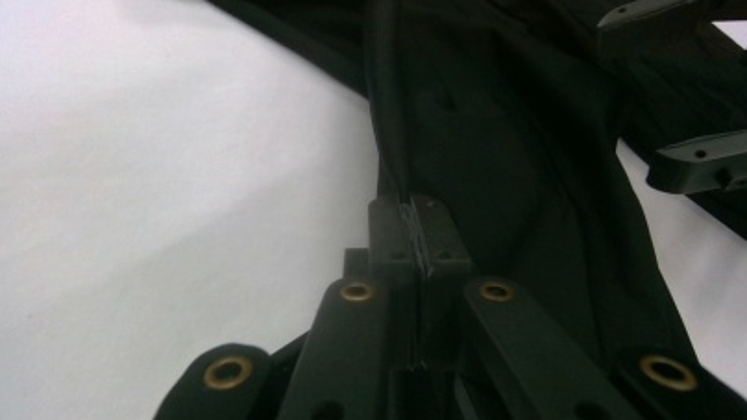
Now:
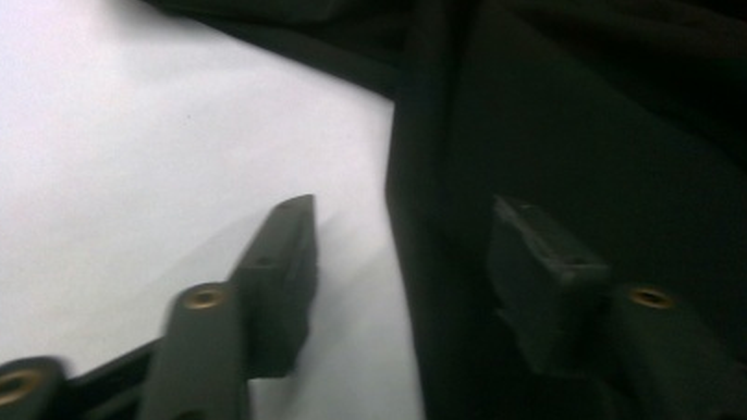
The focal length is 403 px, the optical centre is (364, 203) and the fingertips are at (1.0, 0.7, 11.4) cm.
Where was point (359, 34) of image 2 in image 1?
[305, 18]
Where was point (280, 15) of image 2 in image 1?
out of view
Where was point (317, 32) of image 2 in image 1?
[273, 11]
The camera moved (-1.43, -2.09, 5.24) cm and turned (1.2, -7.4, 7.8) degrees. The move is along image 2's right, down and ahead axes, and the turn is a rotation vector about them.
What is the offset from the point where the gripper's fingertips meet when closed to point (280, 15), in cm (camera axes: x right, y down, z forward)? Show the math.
In image 1: out of view, so can't triangulate
Depth by eye ≈ 13.8 cm
Right of the camera = (x - centre x) * depth / focal length = (280 - 364) * 13.8 / 403 = -2.9 cm
Down from the camera = (y - centre y) * depth / focal length = (15 - 203) * 13.8 / 403 = -6.4 cm
Offset = (right, down, depth) - fingertips = (-2.9, -6.4, 13.8) - (1.0, 0.7, 11.4) = (-3.9, -7.1, 2.4) cm
Between the fingers? no
